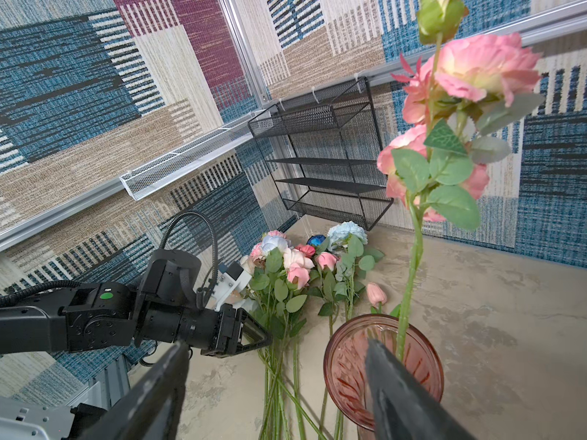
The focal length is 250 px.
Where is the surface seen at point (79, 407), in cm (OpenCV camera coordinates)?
(-33.4, 27.2, 36.4)

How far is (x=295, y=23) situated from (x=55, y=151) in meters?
0.628

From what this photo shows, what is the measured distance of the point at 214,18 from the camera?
0.703 meters

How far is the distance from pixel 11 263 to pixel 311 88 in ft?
2.587

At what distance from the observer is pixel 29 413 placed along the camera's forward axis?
314mm

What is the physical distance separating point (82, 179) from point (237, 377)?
557mm

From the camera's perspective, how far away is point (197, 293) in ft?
1.168

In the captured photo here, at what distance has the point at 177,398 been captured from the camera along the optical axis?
8.5cm

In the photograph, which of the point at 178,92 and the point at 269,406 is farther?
the point at 178,92

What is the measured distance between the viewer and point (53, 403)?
1.935 ft

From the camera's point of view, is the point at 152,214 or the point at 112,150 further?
the point at 152,214

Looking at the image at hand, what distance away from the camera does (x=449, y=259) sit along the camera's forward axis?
572 millimetres

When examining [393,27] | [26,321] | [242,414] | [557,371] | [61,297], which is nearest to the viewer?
[26,321]

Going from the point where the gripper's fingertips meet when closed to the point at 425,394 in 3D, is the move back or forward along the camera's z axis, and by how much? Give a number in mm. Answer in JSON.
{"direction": "back", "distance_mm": 24}

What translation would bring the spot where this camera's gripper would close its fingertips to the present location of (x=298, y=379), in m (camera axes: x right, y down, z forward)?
(0.014, 0.227, 0.369)

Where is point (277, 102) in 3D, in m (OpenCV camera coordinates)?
(-0.050, -0.335, 0.755)

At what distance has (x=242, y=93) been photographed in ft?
2.619

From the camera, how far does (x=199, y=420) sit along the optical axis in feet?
1.510

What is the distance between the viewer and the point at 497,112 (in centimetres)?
17.9

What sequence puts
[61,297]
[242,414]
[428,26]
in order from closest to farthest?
[428,26], [61,297], [242,414]

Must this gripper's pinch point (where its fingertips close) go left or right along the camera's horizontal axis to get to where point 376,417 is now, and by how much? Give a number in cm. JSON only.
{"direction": "right", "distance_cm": 3.5}

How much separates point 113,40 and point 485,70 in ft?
2.441

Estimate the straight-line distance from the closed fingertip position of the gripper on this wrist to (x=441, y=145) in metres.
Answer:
0.150

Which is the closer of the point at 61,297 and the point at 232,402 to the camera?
the point at 61,297

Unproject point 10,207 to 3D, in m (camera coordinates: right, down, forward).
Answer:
(-0.605, -0.025, 0.486)

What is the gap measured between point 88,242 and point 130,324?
43.1 cm

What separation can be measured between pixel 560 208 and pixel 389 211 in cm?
32.7
